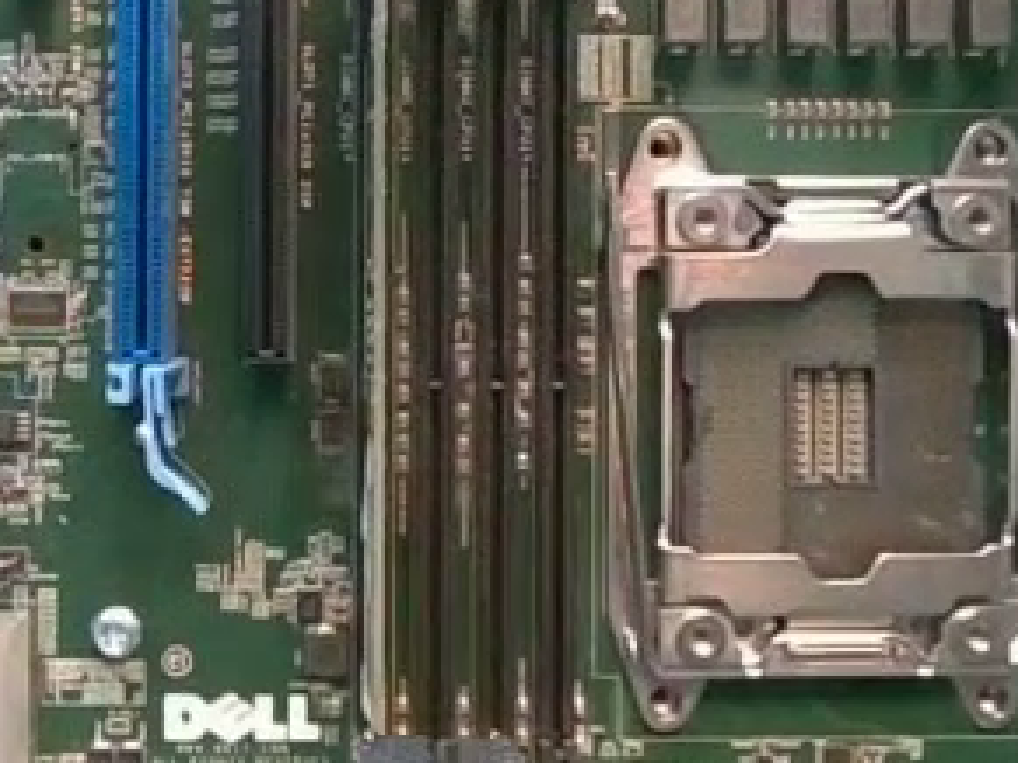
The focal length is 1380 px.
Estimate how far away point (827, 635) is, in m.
0.231
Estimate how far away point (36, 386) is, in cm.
23.5
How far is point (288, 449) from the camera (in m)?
0.235
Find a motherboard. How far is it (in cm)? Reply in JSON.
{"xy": [536, 162], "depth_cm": 23.5}
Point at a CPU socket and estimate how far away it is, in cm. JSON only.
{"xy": [834, 421], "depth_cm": 23.5}
